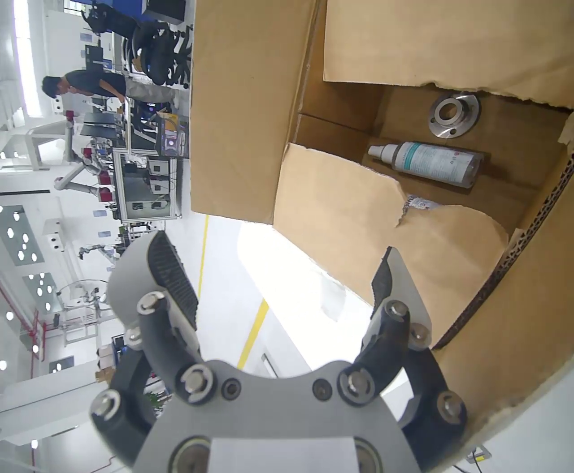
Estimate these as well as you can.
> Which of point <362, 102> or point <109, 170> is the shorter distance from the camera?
point <362, 102>
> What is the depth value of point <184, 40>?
7.4 ft
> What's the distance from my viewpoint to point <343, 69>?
0.7 ft
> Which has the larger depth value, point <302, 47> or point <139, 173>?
point <139, 173>
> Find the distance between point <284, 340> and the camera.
5.6 ft
